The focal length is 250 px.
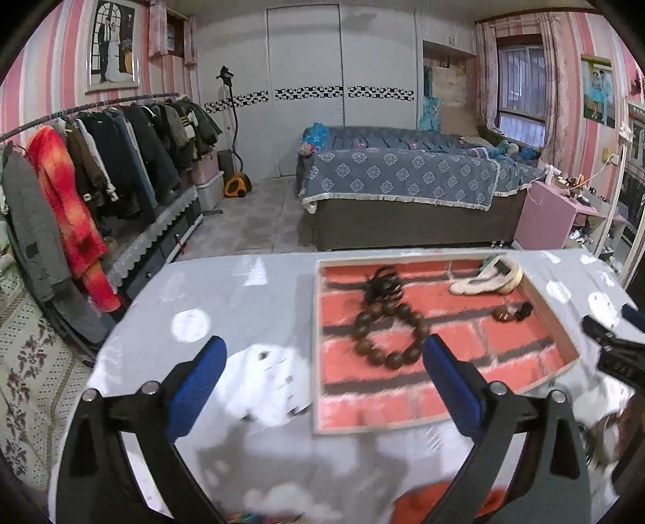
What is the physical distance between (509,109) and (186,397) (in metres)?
3.865

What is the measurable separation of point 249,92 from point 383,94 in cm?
177.0

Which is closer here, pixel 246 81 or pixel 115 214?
pixel 115 214

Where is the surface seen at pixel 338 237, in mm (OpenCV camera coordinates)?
(103, -179, 1627)

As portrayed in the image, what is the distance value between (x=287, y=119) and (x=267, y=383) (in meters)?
3.348

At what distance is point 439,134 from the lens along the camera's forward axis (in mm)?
2675

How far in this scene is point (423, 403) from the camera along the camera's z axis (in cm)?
20.5

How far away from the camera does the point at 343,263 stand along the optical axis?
1.179ft

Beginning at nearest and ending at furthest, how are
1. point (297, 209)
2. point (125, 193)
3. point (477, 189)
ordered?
point (125, 193), point (477, 189), point (297, 209)

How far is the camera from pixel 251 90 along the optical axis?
2.574m

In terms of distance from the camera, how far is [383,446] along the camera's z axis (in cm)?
17.6

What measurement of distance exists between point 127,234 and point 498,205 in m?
2.709

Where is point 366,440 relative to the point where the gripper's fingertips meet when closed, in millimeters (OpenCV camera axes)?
(40, 126, 52)

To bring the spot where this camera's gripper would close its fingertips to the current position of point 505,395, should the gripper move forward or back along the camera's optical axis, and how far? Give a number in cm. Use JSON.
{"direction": "back", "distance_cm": 7.5}

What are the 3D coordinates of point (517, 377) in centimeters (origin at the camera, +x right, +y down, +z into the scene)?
(22.9, 13.3, 20.1)

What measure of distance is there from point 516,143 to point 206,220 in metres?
3.729

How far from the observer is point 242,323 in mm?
302

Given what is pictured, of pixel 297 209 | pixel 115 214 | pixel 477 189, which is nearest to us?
pixel 115 214

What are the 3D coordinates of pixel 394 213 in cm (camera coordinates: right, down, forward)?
(45.1, -32.2, 150.3)

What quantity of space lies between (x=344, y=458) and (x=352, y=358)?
114 millimetres

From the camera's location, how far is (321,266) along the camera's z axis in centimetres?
36.0

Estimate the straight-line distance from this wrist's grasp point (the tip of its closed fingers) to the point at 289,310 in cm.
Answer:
19.5

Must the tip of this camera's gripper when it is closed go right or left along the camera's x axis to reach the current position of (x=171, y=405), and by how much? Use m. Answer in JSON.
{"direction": "left", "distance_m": 0.047}

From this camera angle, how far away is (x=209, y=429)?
0.188 m

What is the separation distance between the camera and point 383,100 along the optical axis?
2709mm

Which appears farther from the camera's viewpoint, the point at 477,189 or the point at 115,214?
the point at 477,189
